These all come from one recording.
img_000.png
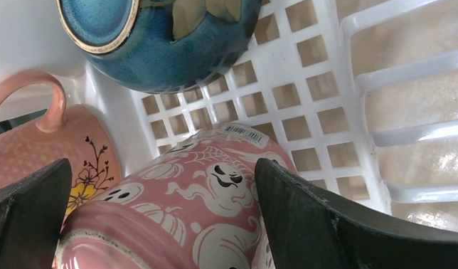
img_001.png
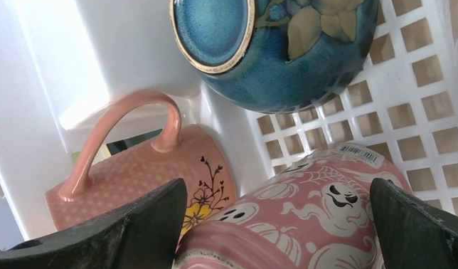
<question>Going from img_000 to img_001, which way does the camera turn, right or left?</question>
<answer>Left.</answer>
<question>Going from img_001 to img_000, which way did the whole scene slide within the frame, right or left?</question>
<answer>Left.</answer>
